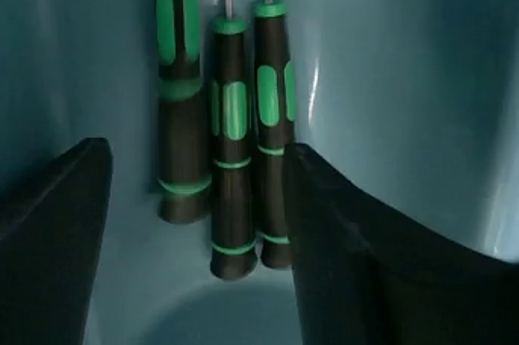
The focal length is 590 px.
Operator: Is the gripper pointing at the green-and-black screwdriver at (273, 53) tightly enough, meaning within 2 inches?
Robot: Yes.
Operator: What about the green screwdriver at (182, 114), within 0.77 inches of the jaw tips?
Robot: No.
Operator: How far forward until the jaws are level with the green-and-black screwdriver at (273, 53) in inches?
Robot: About 1.7 inches.
